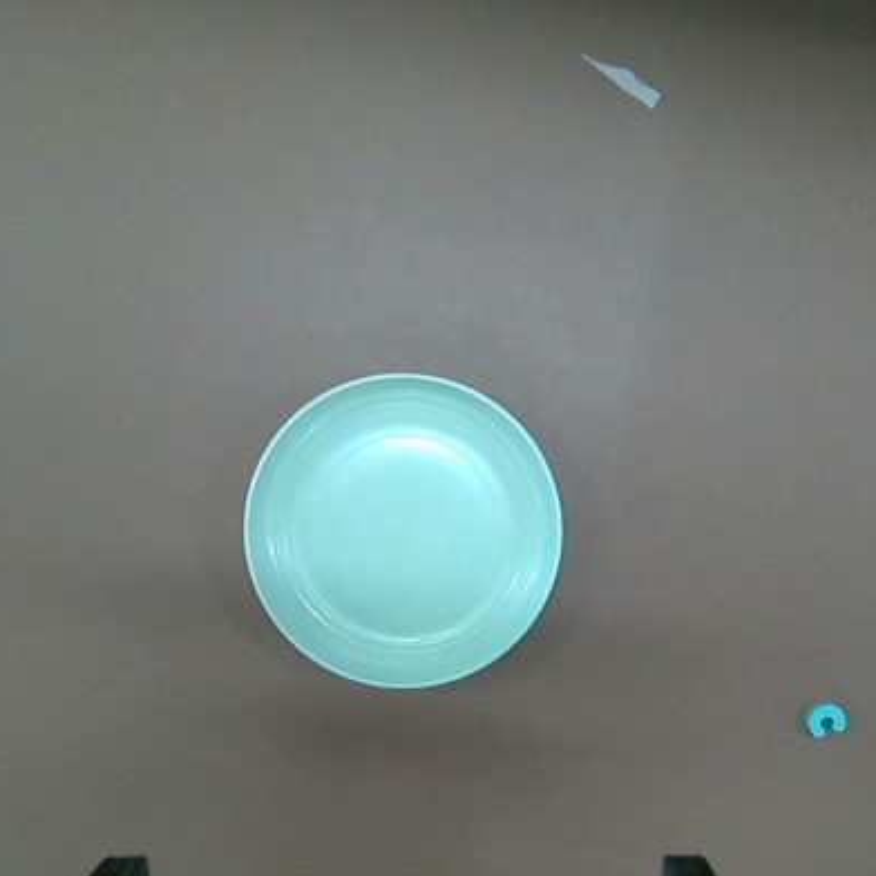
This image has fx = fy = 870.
Input: Not the length, the width: how wide is the pale mint-green plate at (403, 503) in mm? Roughly is fine. Leave out the unit.
Output: 198
Input: Estimate depth: the pale mint-green plate at (403, 503). Report lengths in mm. Roughly is fine. Leave out the unit.
Output: 557
